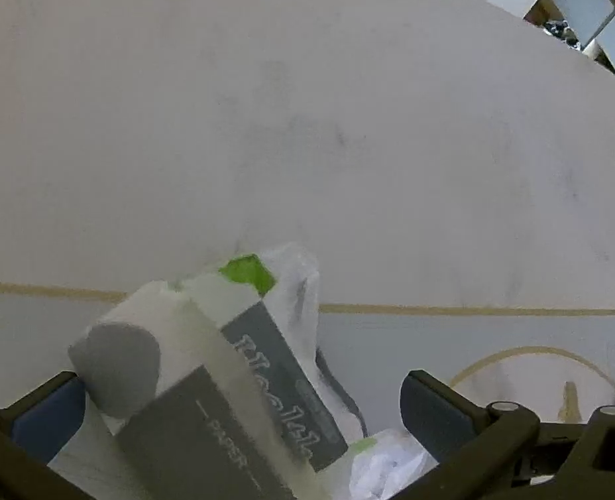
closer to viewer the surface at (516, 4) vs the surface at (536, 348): The surface at (536, 348)
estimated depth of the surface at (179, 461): 12 centimeters
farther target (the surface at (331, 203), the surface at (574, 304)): The surface at (574, 304)
